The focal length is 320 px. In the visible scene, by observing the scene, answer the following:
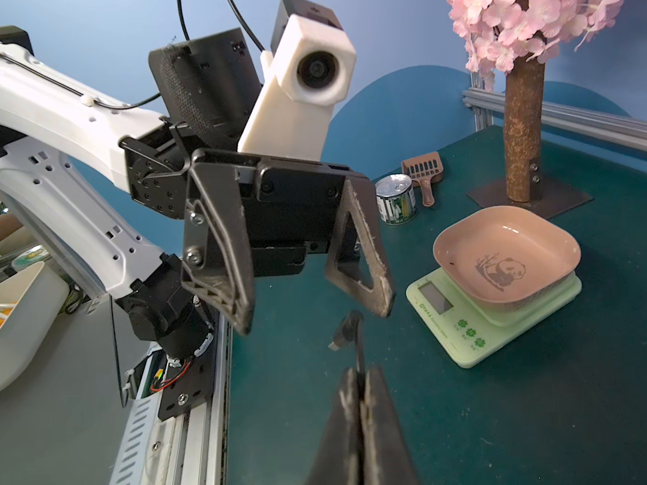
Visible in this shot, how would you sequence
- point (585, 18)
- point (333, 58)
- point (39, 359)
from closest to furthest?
point (333, 58) < point (585, 18) < point (39, 359)

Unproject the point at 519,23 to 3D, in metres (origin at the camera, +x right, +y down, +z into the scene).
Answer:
(0.233, -0.242, 0.338)

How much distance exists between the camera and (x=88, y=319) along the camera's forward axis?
742 mm

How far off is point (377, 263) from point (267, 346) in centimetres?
38.0

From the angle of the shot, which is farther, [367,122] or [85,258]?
[367,122]

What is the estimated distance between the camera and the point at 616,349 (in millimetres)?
319

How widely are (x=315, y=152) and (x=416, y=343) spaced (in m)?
0.305

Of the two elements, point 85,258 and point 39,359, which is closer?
point 85,258

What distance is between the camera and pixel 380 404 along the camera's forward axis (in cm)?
8.2

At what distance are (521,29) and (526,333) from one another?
337mm

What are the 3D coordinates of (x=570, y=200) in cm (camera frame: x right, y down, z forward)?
(41.6, -6.5, 49.6)

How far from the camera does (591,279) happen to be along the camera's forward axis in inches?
15.15

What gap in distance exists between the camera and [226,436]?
0.432 m

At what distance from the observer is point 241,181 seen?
177 mm

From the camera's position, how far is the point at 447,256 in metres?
0.438

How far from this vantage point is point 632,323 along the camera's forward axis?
331 mm

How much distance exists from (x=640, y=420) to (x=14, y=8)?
101.0 centimetres

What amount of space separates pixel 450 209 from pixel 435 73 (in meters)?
0.377

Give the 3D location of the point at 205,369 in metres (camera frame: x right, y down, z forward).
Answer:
(-0.168, 0.168, 0.502)

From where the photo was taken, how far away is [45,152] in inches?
15.52

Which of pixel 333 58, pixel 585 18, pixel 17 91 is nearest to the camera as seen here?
pixel 333 58

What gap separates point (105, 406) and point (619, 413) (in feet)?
2.109
